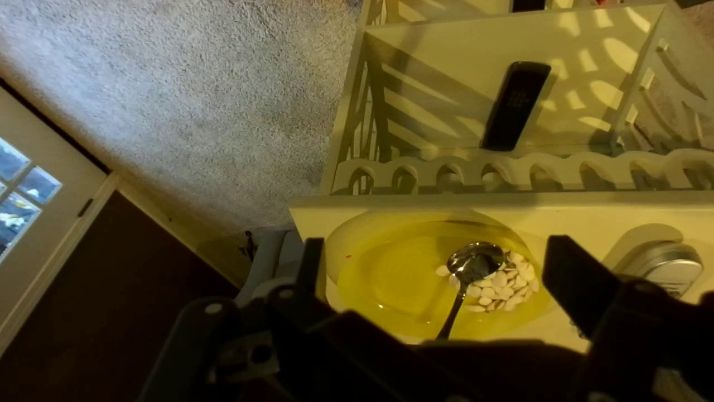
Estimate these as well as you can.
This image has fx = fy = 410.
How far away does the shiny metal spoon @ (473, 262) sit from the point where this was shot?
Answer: 33.2 cm from the camera.
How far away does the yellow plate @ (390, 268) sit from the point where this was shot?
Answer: 37.5 cm from the camera.
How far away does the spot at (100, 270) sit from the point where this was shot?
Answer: 196.5 cm from the camera.
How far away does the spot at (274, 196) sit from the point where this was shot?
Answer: 216.0 cm from the camera.
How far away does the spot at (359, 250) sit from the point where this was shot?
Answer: 35.5 cm from the camera.
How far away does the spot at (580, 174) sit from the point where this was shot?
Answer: 32.4 cm from the camera.
